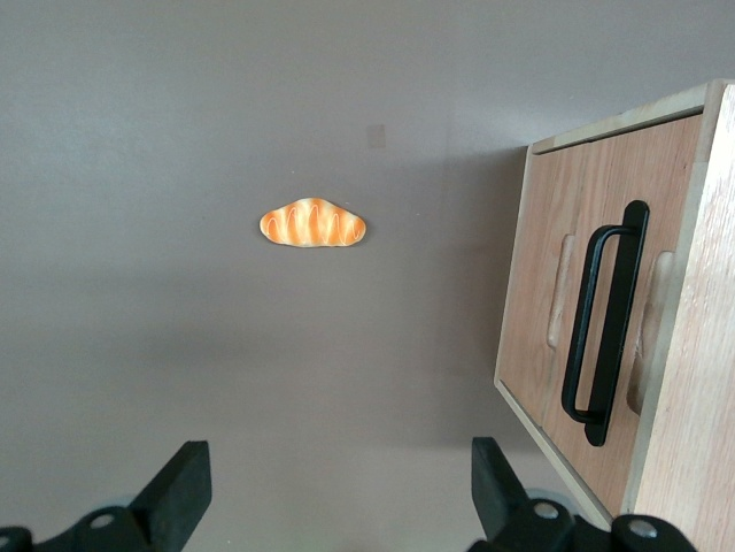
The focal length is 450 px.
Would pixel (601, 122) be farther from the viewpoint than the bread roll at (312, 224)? no
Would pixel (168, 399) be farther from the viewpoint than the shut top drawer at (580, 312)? yes
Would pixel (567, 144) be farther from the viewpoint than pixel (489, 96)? no
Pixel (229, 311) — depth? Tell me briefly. Close to 62.7 centimetres.
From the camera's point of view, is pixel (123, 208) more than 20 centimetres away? yes
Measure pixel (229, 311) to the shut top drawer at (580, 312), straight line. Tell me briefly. It's about 45.5 centimetres.
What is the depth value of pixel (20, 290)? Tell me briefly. Depth: 61.3 centimetres.
